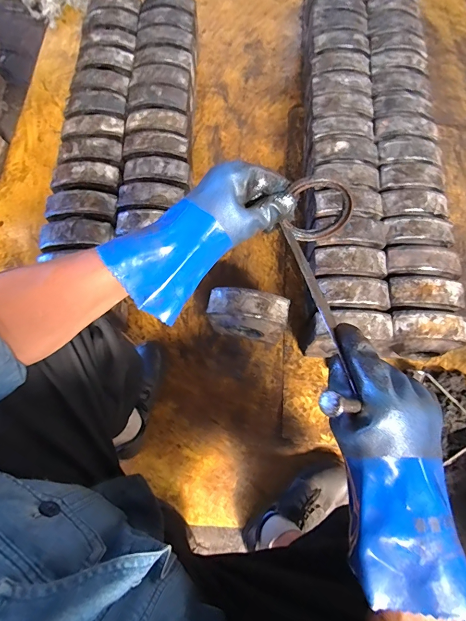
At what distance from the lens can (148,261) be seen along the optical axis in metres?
0.36

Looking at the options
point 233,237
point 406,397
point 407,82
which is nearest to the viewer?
point 406,397

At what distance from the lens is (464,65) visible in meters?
1.23

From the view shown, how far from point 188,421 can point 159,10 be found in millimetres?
1214

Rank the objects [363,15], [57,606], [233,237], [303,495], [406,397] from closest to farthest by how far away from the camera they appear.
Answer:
[57,606], [406,397], [233,237], [303,495], [363,15]

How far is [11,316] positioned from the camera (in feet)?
1.09

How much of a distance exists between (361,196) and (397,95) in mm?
355

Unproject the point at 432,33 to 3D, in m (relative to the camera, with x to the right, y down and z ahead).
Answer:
(0.790, -1.101, 1.324)

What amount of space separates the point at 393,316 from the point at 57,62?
4.903ft

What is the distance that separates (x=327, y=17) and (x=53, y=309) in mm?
1203

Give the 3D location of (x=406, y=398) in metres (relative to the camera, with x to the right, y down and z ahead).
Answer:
(0.150, 0.076, 0.288)

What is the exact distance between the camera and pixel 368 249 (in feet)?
2.56

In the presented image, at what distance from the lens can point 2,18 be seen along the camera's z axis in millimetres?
1304

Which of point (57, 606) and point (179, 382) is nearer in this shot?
point (57, 606)

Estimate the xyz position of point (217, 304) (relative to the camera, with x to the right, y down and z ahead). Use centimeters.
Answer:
(-3.4, -1.5, 75.4)

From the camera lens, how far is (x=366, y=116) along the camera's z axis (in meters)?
0.91

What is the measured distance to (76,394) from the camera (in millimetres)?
458

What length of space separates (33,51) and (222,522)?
176.3 cm

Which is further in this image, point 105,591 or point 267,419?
point 267,419

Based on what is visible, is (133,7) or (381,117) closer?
(381,117)

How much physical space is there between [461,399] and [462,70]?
1198 millimetres

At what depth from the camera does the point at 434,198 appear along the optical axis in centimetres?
82.2

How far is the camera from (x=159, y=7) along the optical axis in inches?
40.31
